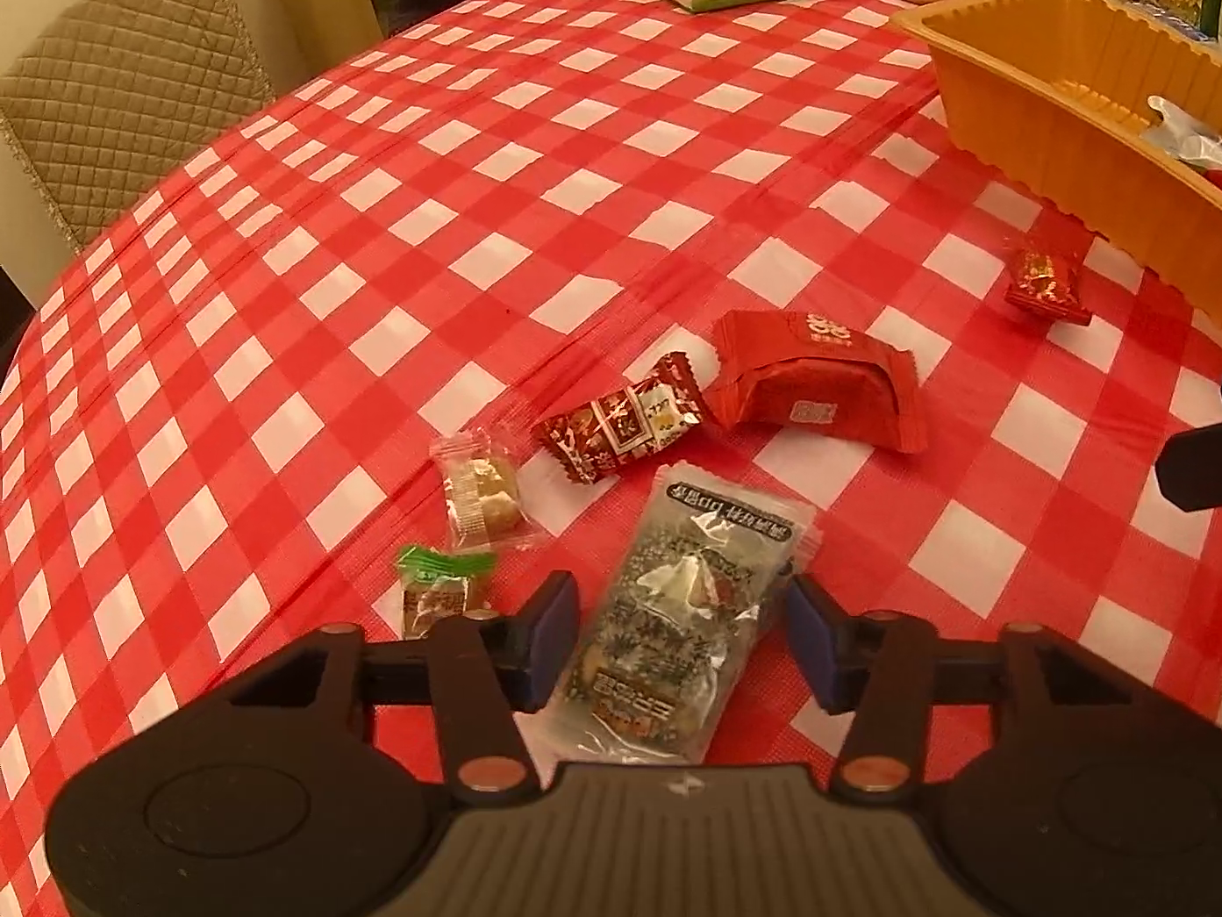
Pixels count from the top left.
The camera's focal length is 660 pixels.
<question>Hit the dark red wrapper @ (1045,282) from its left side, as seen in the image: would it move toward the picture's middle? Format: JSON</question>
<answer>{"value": "no"}</answer>
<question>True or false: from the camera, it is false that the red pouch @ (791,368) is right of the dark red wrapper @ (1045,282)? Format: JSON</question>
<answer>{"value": "true"}</answer>
